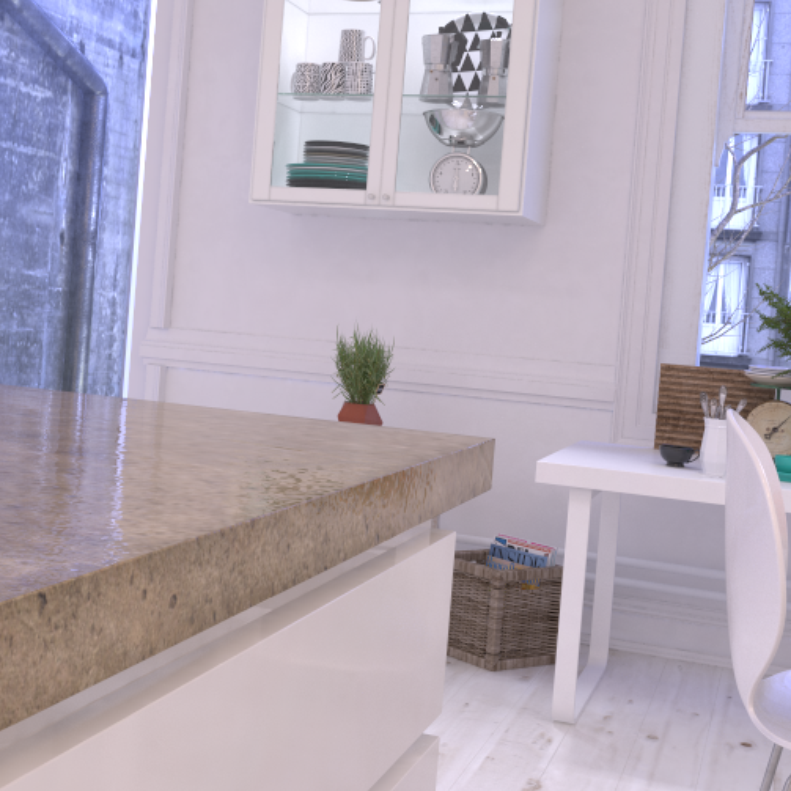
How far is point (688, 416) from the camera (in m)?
3.762
